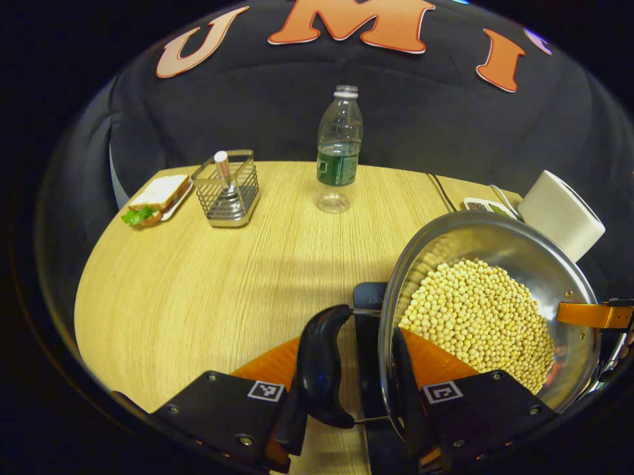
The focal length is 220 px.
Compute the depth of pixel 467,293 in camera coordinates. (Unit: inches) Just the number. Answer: 6.0
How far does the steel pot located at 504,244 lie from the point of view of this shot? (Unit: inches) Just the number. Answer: 6.1
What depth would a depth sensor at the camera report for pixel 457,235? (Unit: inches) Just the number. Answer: 6.0
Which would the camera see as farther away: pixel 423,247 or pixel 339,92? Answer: pixel 339,92
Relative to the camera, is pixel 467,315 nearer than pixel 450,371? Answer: no
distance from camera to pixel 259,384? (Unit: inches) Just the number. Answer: 2.7
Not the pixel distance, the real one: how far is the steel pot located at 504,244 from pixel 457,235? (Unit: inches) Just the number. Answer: 2.9
